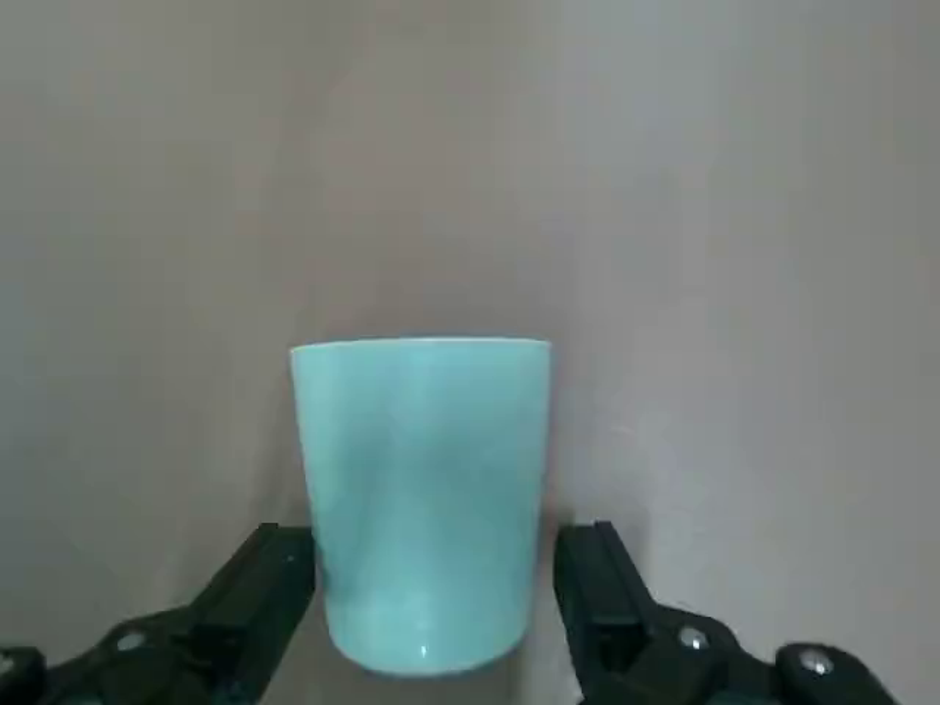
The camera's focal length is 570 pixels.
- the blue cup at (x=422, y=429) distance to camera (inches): 5.3
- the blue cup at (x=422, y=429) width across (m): 0.059
